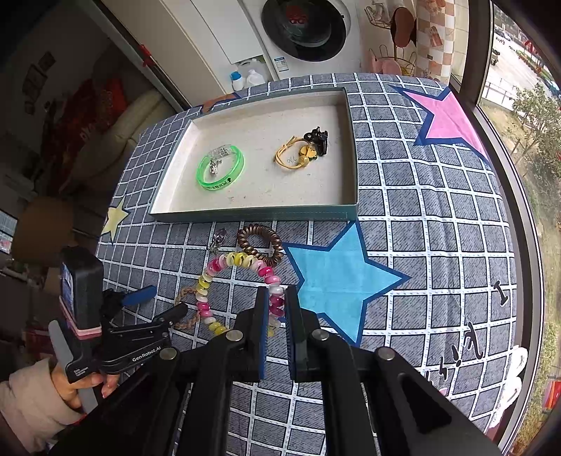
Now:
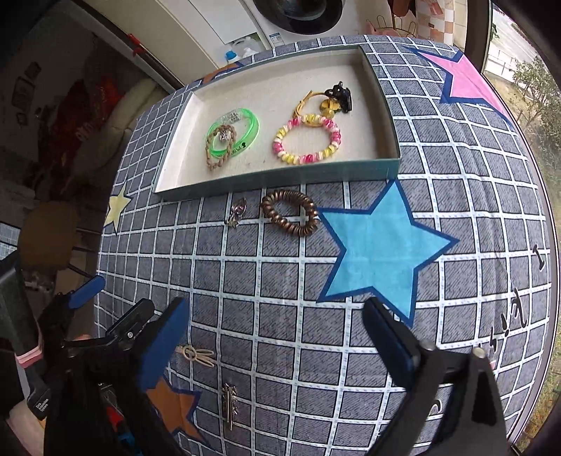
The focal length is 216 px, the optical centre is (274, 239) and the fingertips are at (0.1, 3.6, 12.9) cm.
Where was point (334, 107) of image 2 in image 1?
[310, 154]
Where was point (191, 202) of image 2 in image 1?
[180, 226]
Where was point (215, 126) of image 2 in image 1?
[207, 159]
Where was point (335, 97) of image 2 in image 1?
[312, 141]
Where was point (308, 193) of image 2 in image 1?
[277, 229]
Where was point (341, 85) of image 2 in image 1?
[319, 129]
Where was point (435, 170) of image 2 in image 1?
[396, 212]
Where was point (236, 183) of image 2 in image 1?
[219, 215]
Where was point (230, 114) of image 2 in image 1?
[220, 148]
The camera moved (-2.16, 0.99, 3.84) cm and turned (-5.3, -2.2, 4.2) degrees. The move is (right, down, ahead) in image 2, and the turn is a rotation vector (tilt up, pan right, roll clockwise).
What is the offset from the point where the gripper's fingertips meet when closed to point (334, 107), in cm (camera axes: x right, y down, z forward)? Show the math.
Same point in image 1: (310, 154)
Lens distortion: too large to triangulate
Estimated depth: about 20.8 cm
Right of the camera: about 6.9 cm
Down from the camera: about -15.2 cm
Offset = (right, down, depth) - fingertips = (6.9, -15.2, 20.8) - (0.1, 3.6, 12.9) = (6.8, -18.8, 7.9) cm
Between the fingers? no
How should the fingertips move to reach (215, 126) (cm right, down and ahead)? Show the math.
Same point in image 1: (207, 159)
Lens distortion: too large to triangulate
Estimated depth: about 26.8 cm
Right of the camera: about -8.3 cm
Down from the camera: about -16.0 cm
Offset = (right, down, depth) - fingertips = (-8.3, -16.0, 26.8) - (0.1, 3.6, 12.9) = (-8.4, -19.6, 13.9) cm
Between the fingers? no
